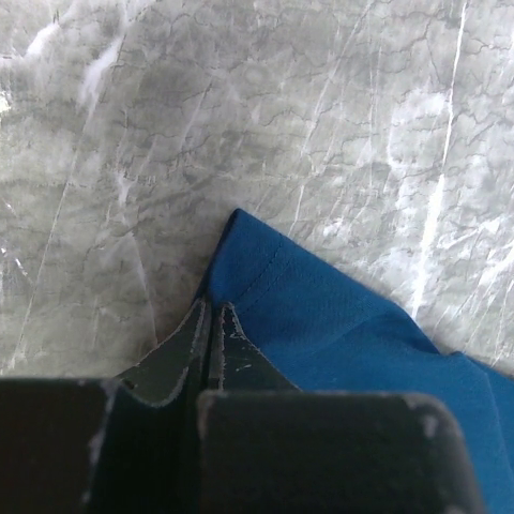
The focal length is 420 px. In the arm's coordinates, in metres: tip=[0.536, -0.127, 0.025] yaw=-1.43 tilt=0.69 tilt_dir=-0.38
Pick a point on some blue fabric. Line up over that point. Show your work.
Blue fabric: pixel (328, 332)
Where the gripper would land: (209, 302)
Error right in the image ≈ 0.051 m
Error up in the image ≈ -0.019 m
Image right, in the arm's axes = (cos(yaw), sin(yaw)) = (cos(-1.43), sin(-1.43)) = (0.140, -0.990)
Image up, in the arm's axes = (-sin(yaw), cos(yaw)) = (0.990, 0.140)
Move = error right * image right + error up * image up = 0.051 * (0.140, -0.990) + (-0.019) * (0.990, 0.140) = (-0.012, -0.053) m
New position = tip + move = (0.536, -0.127) + (-0.012, -0.053) = (0.524, -0.180) m
Distance to move = sqrt((-0.012)^2 + (-0.053)^2) = 0.054 m
Lined up before moving (within 0.02 m)? 0.054 >= 0.02, so no
